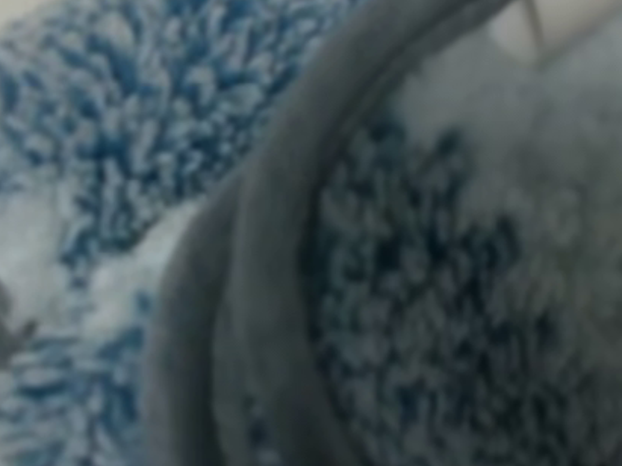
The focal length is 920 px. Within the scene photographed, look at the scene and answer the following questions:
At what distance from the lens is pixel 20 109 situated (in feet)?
0.27

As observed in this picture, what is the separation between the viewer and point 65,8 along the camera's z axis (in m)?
0.09

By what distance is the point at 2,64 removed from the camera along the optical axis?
0.275 ft

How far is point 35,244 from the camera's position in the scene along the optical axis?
8.3 centimetres

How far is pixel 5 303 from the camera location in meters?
0.08

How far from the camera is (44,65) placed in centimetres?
8.4

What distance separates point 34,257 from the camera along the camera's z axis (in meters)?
0.08

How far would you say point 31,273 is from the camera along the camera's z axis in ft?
0.27
